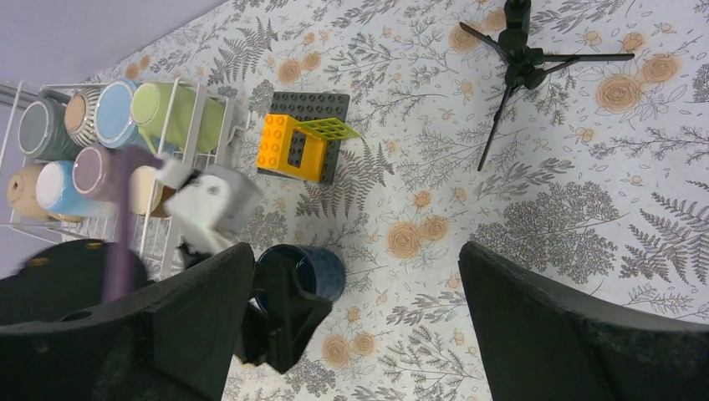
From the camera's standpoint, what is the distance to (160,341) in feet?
0.26

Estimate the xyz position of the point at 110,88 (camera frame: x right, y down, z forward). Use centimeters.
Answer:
(-35.5, -16.6, 51.4)

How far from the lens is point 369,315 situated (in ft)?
1.51

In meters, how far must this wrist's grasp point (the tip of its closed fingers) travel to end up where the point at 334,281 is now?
0.30

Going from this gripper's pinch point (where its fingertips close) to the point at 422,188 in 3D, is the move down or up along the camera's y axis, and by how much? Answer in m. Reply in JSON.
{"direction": "up", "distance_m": 0.039}

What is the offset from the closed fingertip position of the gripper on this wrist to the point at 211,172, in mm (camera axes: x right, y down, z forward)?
(-98, -40, 94)

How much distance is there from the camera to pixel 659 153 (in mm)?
355

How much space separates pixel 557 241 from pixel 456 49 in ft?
0.85

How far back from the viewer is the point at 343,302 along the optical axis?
47.6 centimetres

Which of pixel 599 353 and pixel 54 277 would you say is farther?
pixel 54 277

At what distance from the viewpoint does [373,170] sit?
1.573 feet

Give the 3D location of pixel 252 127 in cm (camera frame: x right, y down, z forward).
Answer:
(-16.8, -12.3, 57.3)

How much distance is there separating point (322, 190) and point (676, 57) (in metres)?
0.42

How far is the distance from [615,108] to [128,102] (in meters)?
0.60

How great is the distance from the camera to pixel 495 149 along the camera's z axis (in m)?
0.42

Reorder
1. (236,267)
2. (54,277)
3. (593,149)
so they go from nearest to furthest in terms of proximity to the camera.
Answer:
(236,267), (54,277), (593,149)

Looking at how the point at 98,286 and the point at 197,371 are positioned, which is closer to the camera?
the point at 197,371

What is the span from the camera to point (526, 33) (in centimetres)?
27.8

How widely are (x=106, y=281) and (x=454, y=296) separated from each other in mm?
347

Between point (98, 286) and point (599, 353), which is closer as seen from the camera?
point (599, 353)

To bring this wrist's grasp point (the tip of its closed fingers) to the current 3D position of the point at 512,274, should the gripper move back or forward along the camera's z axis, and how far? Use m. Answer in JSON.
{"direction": "back", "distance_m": 0.047}

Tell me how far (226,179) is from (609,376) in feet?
0.73

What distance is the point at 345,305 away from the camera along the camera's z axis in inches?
18.67

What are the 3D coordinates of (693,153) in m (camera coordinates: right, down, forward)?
(0.324, -0.050, 0.345)

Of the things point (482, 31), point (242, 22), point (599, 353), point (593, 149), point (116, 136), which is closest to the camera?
point (599, 353)

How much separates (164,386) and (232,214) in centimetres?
16.6

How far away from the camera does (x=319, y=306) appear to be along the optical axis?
12.97 inches
